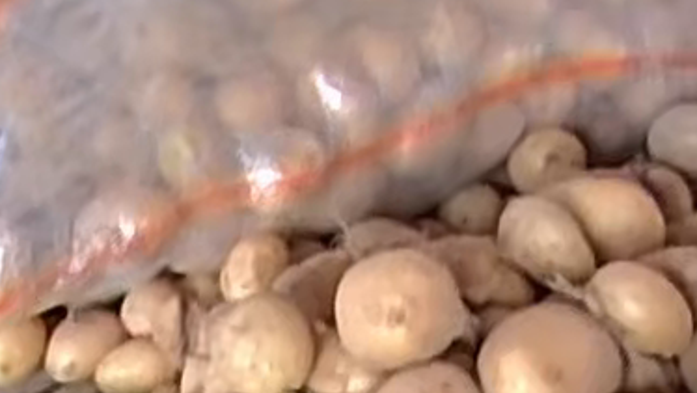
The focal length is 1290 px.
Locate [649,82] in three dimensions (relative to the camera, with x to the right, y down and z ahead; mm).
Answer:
(184, -70, 808)

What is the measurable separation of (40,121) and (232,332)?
25.8 cm

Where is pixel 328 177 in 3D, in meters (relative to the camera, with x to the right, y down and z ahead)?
(-0.011, -0.010, 0.706)

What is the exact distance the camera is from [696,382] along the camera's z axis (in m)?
0.529

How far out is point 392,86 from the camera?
725 millimetres

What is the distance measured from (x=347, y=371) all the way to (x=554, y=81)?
1.059 feet

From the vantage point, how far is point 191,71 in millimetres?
707

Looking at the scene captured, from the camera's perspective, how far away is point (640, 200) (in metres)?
0.615

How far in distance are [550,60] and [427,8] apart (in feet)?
0.274

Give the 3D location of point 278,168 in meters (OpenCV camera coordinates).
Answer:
(-0.038, -0.015, 0.692)

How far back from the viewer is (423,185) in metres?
0.765

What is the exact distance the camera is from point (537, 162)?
765 mm

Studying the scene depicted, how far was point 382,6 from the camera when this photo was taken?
0.741m

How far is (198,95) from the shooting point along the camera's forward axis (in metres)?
0.699

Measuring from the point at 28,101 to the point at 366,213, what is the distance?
20.4 centimetres

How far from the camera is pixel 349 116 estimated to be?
705 millimetres

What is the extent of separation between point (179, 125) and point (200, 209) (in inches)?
1.83
